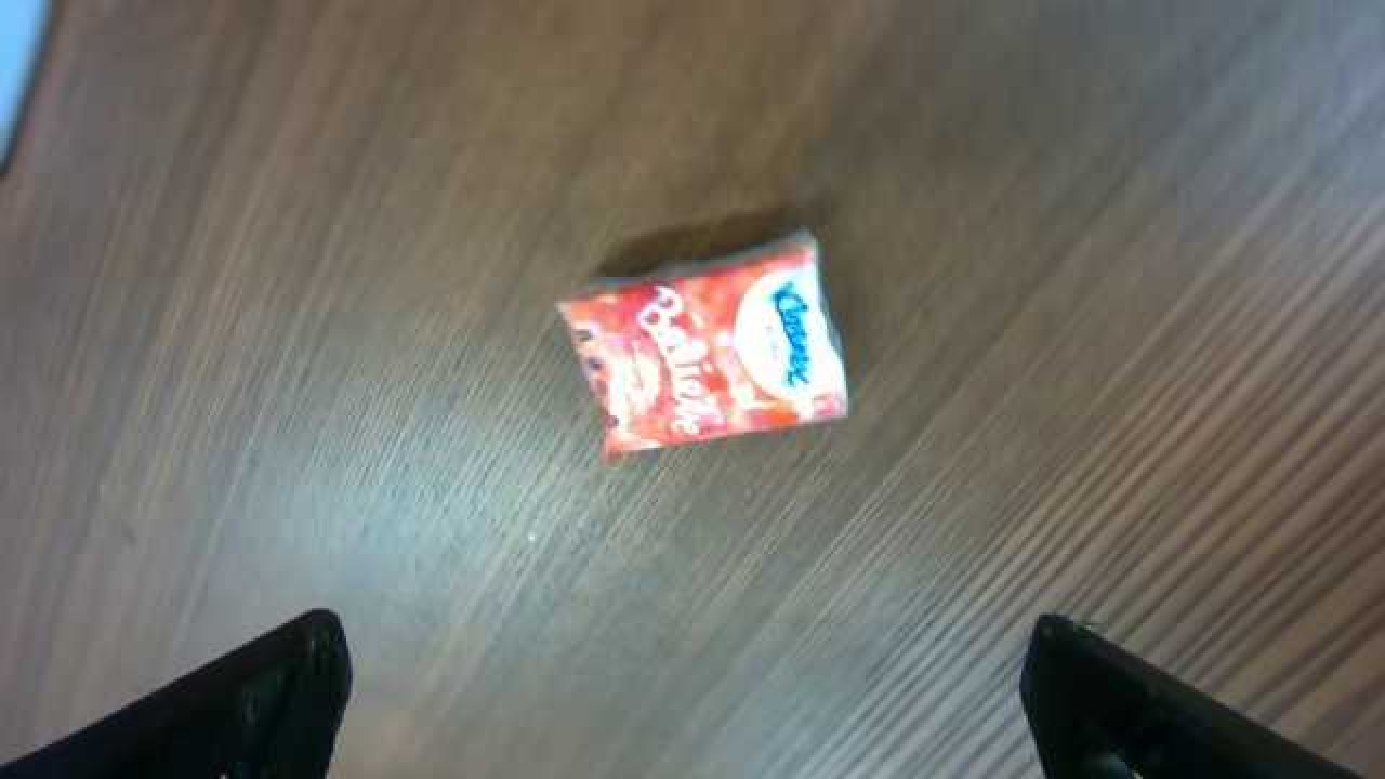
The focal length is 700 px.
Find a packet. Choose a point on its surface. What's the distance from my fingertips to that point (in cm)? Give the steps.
Where the fingertips would meet: pixel (684, 645), depth: about 9.5 cm
Packet: pixel (708, 345), depth: about 18.7 cm
Forward = object depth - fingertip depth = 18.7 - 9.5 = 9.2 cm
Right of the fingertips: about 0.6 cm
Down from the fingertips: about -4.6 cm
Distance = sqrt(forward^2 + right^2 + down^2) = sqrt(9.2^2 + 0.6^2 + (-4.6)^2) = 10.3 cm
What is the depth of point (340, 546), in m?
0.256
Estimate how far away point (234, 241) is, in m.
0.230
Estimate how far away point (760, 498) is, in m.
0.236
